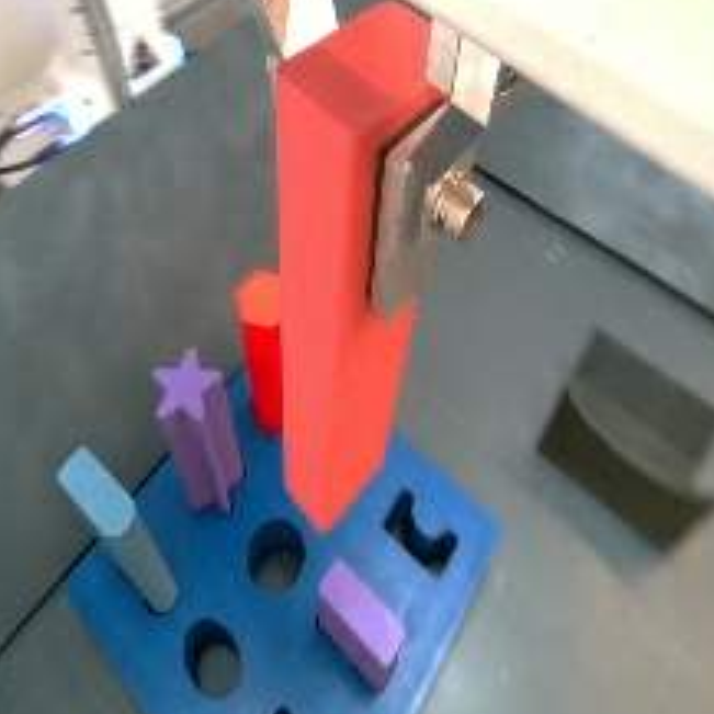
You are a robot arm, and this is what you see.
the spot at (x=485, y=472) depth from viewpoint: 0.468 m
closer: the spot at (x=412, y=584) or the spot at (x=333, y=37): The spot at (x=333, y=37)
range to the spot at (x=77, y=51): 0.524 m
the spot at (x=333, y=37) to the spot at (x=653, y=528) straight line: 0.424 m
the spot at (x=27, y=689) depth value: 0.365 m
